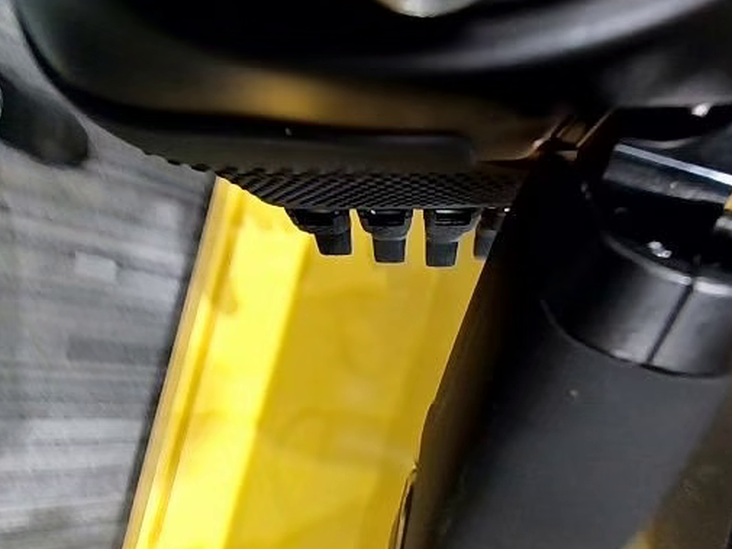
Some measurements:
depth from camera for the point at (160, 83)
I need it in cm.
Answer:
5.7 cm
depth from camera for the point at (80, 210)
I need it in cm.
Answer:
58.8 cm
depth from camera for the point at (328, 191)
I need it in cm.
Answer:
9.6 cm
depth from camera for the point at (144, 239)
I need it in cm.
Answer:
62.7 cm
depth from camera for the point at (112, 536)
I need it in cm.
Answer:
66.7 cm
